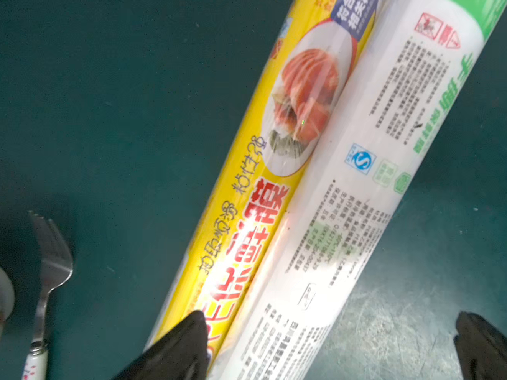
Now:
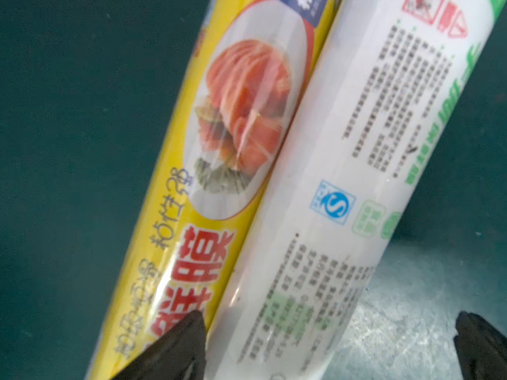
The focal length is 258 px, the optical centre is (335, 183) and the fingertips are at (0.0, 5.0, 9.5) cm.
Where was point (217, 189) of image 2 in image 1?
[282, 153]
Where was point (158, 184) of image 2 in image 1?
[240, 147]
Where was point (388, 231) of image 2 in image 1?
[400, 187]
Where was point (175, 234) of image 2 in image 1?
[250, 183]
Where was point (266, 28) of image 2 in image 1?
[325, 41]
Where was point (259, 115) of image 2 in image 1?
[315, 102]
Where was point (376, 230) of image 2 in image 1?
[390, 182]
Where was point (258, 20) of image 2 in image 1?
[320, 36]
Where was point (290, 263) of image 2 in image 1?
[328, 201]
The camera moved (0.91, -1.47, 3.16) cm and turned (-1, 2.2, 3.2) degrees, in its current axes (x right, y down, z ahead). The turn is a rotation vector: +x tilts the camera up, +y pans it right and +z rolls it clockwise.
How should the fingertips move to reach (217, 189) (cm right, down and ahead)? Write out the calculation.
In image 1: (282, 153)
Lens distortion: small
Without the rotation = (282, 153) rotated by (1, -2.2, -3.2) degrees = (270, 151)
Shift in x = 270 − 217 = 53 px
Pixels from centre = 270 − 335 = -65 px
Depth = (focal length × move right − pixels from centre × move ahead) ÷ shift = (258 × 0.91 − (-65) × 3.16) ÷ 53 = (234.78 − (-205.4)) ÷ 53 = 440.18 ÷ 53 = 8.3 cm
Right of the camera = (x − centre x) × depth ÷ focal length = (217 − 335) × 8.3 ÷ 258 = -3.8 cm
Down from the camera = (y − centre y) × depth ÷ focal length = (189 − 183) × 8.3 ÷ 258 = 0.2 cm
Offset = (right, down, depth) − fingertips = (-3.8, 0.2, 8.3) − (0.0, 5.0, 9.5) = (-3.8, -4.8, -1.2) cm
Is that point where the fingertips would close? no
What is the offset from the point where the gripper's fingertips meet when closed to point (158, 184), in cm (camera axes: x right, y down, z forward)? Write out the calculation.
In image 1: (240, 147)
Lens distortion: small
Without the rotation = (240, 147) rotated by (1, -2.2, -3.2) degrees = (226, 148)
Shift in x = 226 − 158 = 68 px
Pixels from centre = 226 − 335 = -109 px
Depth = (focal length × move right − pixels from centre × move ahead) ÷ shift = (258 × 0.91 − (-109) × 3.16) ÷ 68 = (234.78 − (-344.44)) ÷ 68 = 579.22 ÷ 68 = 8.5 cm
Right of the camera = (x − centre x) × depth ÷ focal length = (158 − 335) × 8.5 ÷ 258 = -5.8 cm
Down from the camera = (y − centre y) × depth ÷ focal length = (184 − 183) × 8.5 ÷ 258 = 0.0 cm
Offset = (right, down, depth) − fingertips = (-5.8, 0.0, 8.5) − (0.0, 5.0, 9.5) = (-5.8, -5.0, -1.0) cm
Is that point where the fingertips would close? no
